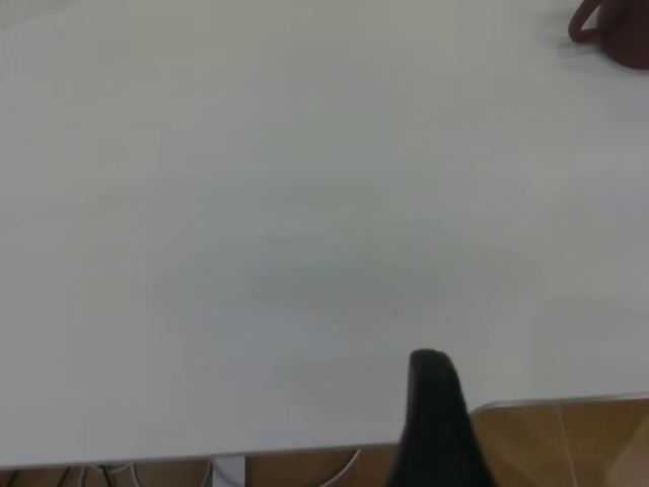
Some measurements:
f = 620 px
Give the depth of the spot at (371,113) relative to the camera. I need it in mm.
Close to 564 millimeters.
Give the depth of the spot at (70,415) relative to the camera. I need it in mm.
Close to 452 millimeters.
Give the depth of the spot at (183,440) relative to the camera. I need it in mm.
Close to 443 millimeters.
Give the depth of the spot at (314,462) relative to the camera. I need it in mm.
Close to 1058 millimeters.
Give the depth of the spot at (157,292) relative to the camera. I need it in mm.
Close to 490 millimeters.
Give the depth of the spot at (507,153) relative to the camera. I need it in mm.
Close to 543 millimeters.
